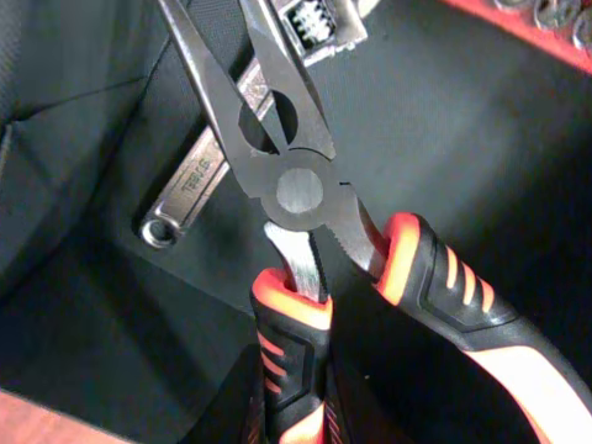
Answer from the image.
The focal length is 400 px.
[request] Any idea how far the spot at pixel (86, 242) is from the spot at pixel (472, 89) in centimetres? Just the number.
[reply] 16.5
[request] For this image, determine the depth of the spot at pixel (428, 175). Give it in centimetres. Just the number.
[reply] 16.0
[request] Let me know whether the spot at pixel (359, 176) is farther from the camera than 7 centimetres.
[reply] yes
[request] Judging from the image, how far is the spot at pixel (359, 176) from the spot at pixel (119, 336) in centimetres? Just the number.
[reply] 10.9
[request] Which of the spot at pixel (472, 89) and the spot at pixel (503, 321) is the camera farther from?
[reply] spot at pixel (472, 89)
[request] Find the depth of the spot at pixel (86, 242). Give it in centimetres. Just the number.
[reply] 17.0
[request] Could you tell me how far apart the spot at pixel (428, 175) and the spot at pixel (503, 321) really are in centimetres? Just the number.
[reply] 9.6
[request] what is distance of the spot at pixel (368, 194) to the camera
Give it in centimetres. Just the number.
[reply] 16.5
